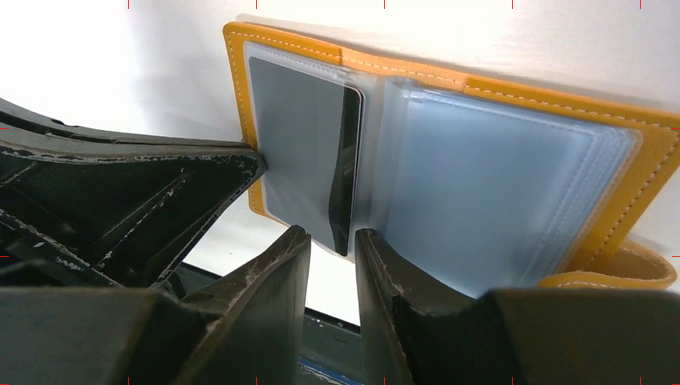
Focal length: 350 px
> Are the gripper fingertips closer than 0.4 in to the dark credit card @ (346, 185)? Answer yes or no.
No.
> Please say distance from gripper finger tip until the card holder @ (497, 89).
~3.3 in.
